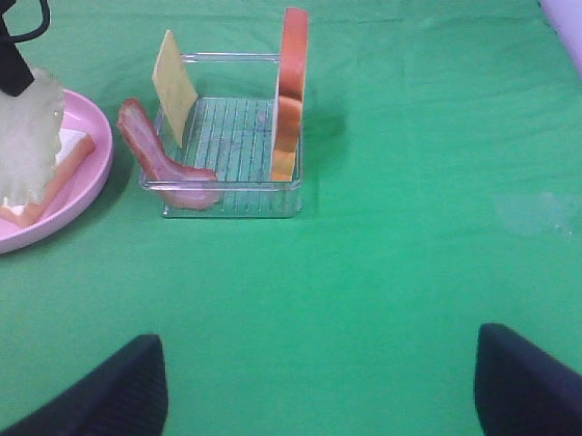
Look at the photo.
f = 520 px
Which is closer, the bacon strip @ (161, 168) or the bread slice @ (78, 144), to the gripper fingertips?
The bacon strip.
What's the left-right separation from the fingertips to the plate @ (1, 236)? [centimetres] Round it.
Left 25cm.
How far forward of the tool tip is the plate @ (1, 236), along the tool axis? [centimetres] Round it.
31cm.
